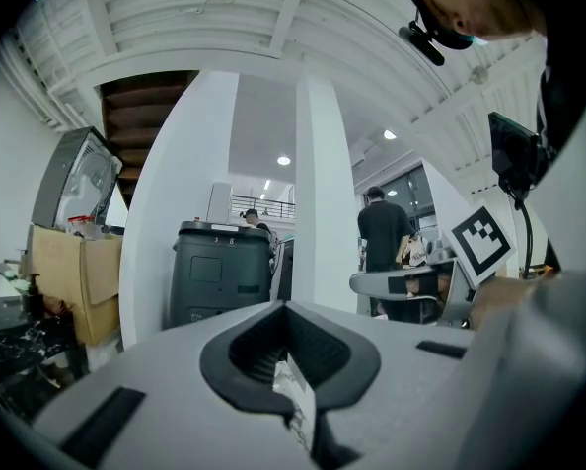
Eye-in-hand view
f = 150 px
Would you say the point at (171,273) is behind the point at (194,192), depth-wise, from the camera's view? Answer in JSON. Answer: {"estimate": false}
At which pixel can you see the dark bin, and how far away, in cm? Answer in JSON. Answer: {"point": [220, 272], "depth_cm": 68}
